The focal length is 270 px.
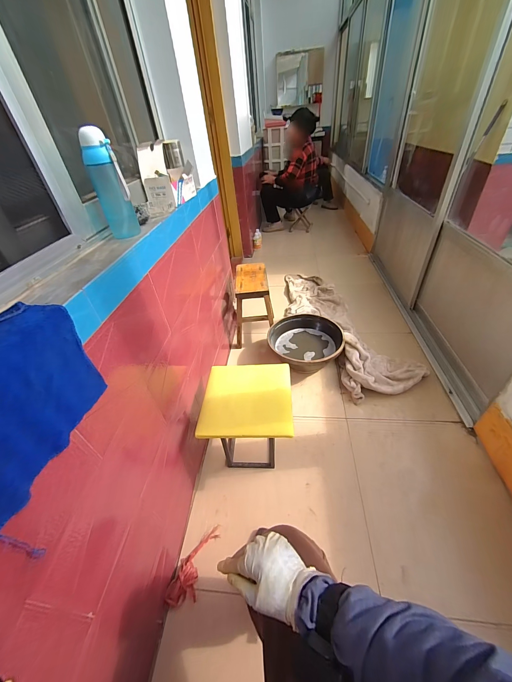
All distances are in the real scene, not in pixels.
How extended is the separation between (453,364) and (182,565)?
4.451ft

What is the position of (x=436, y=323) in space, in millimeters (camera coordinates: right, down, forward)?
(955, -91, 1418)

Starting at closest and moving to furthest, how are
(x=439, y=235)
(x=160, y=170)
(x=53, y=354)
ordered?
(x=53, y=354)
(x=160, y=170)
(x=439, y=235)

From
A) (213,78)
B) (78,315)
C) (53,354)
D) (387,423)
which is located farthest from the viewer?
(213,78)

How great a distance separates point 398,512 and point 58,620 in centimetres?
91.0

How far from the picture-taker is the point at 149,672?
650 millimetres

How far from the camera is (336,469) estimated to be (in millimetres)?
996

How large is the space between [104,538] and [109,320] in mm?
423

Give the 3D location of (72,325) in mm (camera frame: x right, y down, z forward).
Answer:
(-306, -26, 448)

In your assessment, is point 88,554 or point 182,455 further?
point 182,455

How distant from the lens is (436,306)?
1414mm

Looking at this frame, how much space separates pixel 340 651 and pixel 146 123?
4.443 feet

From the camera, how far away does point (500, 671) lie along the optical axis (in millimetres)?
220

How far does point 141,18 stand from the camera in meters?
0.82

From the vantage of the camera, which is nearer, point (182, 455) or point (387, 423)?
point (182, 455)

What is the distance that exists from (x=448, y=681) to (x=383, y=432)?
36.73 inches

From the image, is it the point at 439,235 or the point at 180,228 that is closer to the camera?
the point at 180,228

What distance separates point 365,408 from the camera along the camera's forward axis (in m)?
1.18

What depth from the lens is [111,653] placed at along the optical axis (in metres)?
0.53

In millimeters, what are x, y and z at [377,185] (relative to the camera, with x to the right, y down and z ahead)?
(1009, -1292, 2225)

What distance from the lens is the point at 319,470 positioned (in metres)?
0.99

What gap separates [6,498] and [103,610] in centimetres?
36.9

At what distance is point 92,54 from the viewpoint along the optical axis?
71.8 centimetres
